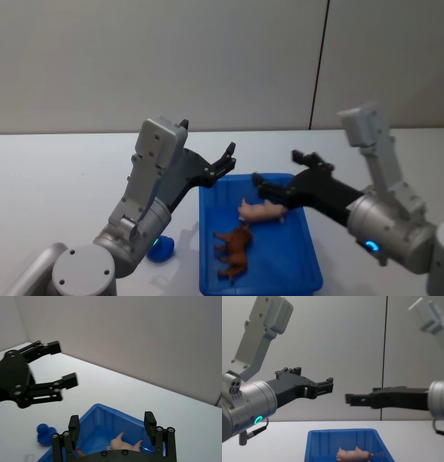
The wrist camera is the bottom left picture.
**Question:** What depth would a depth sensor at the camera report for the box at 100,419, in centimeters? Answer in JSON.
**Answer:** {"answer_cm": 39.2}

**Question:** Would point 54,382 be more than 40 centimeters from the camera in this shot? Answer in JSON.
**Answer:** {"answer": false}

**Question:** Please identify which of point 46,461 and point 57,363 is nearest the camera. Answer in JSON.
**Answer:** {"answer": "point 46,461"}

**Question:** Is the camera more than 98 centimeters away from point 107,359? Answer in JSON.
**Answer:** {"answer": false}

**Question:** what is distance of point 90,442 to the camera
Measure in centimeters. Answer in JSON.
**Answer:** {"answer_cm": 37.0}

